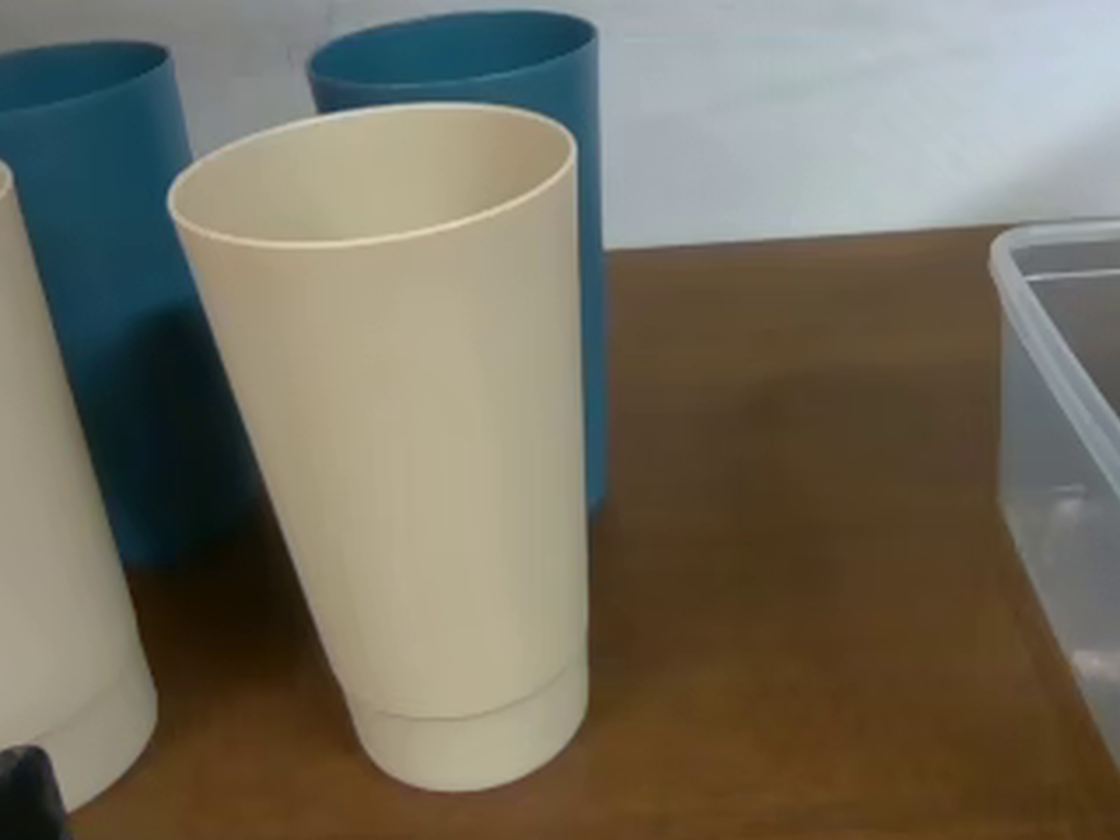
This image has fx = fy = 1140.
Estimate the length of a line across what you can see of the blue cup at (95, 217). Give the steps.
Actual size ≈ 17.2 cm
Opposite edges: (3, 56), (255, 496)
Size in pixels = sqrt((255 - 3)^2 + (496 - 56)^2) = 507 px
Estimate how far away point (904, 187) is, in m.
0.612
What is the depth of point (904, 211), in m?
0.620
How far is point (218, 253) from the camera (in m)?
0.223
